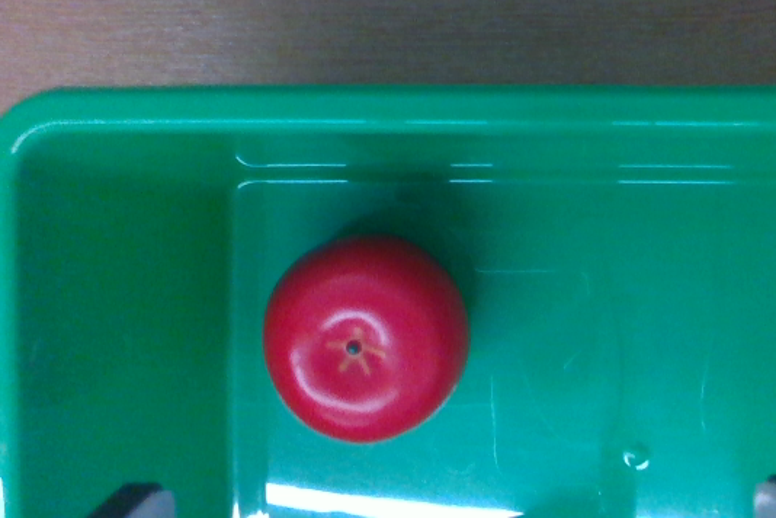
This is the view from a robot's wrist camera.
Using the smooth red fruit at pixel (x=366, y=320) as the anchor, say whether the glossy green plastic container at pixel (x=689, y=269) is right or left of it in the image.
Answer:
right
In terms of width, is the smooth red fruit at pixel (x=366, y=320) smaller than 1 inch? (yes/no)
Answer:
No.
